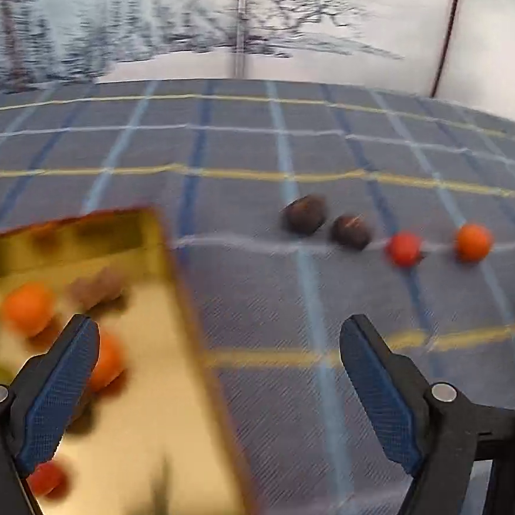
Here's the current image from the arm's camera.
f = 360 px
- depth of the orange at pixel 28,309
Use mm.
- 219 millimeters
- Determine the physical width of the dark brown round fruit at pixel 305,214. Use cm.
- 4.0 centimeters
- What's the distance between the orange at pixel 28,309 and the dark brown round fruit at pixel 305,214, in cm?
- 23.8 centimeters
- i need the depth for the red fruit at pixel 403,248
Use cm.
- 28.8 centimeters
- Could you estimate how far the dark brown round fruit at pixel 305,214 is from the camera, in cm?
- 31.5 centimeters
